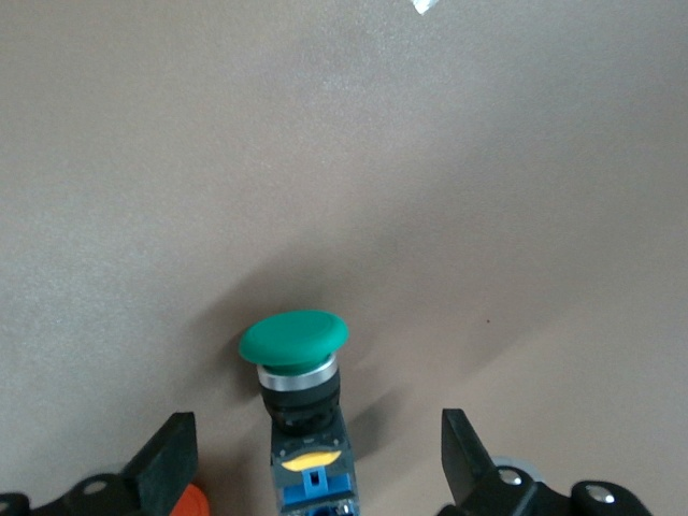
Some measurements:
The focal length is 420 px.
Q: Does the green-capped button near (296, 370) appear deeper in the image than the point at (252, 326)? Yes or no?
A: No.
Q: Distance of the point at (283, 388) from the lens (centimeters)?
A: 14.0
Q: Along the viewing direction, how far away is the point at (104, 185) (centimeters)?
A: 14.6
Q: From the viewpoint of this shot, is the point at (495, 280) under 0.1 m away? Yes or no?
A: No.
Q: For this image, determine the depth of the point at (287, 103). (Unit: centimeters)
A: 15.0
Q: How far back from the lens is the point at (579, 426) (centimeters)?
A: 20.0
